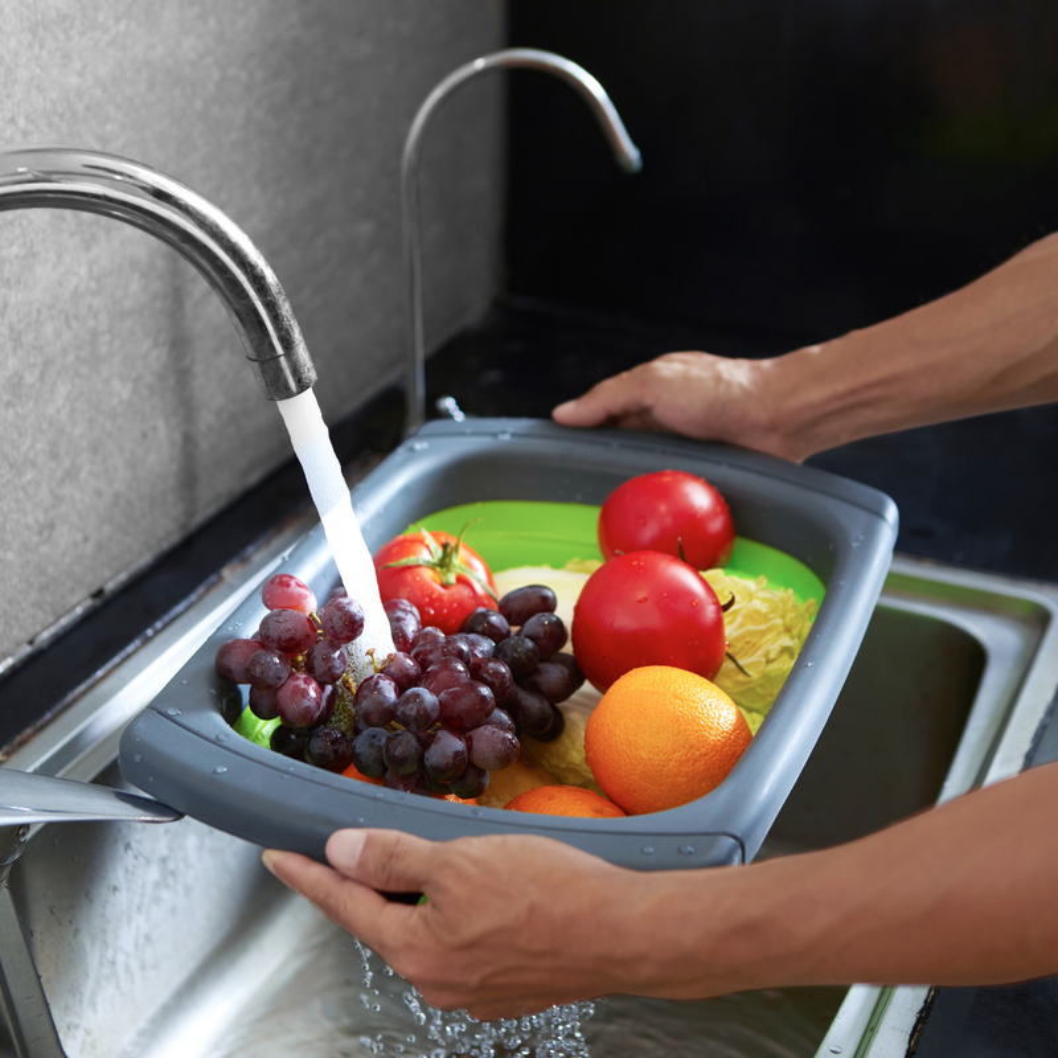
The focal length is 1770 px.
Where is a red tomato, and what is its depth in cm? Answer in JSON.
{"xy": [647, 619], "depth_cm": 86.1}
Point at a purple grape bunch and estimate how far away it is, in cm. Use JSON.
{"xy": [410, 691], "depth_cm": 79.8}
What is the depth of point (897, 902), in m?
0.686
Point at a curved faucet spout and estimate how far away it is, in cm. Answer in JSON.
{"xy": [411, 180], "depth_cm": 113.6}
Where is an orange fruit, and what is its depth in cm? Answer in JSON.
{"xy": [663, 738], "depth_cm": 79.9}
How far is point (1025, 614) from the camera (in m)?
1.080
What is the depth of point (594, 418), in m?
1.044
